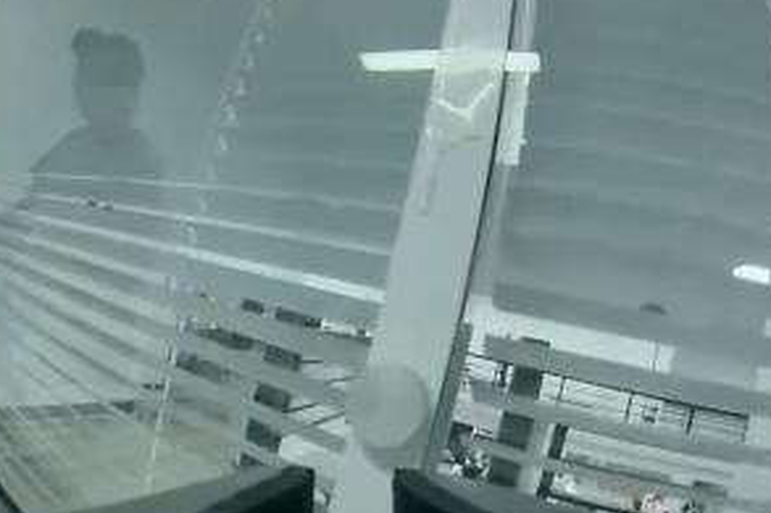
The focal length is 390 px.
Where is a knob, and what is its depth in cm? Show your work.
Pixel: (385, 403)
Opposite edges: (384, 367), (395, 447)
Size in the image = √((395 - 384)² + (447 - 367)²) = 81 px
Real size ≈ 3.1 cm
Depth = focal length × real size / size in the image = 390 × 3.1 / 81 = 14.9 cm
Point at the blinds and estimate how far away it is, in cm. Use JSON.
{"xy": [161, 290], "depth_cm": 25.3}
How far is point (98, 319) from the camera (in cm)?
27.7
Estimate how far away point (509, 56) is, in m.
0.174
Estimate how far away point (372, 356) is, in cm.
16.3
